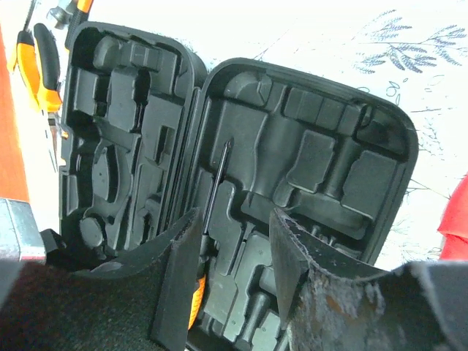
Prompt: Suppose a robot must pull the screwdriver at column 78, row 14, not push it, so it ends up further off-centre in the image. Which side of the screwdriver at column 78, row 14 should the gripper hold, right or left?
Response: left

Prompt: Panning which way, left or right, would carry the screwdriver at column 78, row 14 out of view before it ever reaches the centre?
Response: right

